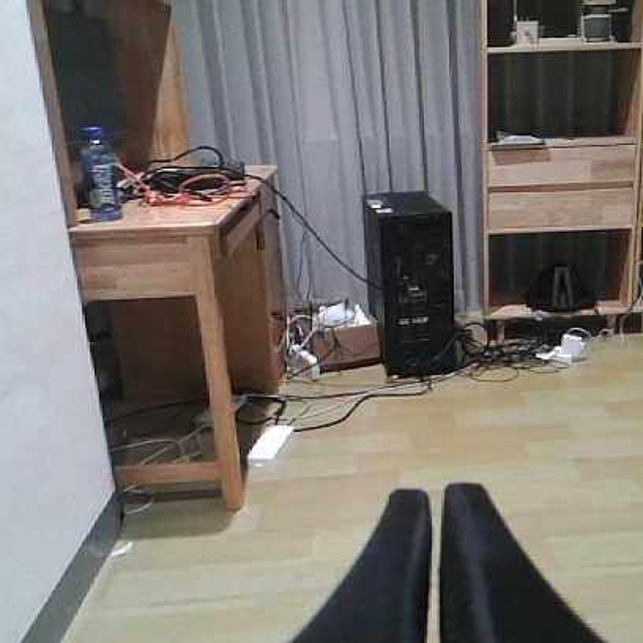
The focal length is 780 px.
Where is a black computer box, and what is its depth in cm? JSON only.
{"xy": [410, 229], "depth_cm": 260.7}
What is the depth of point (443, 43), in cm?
315.8
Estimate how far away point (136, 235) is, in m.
1.733
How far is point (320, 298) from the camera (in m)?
3.431
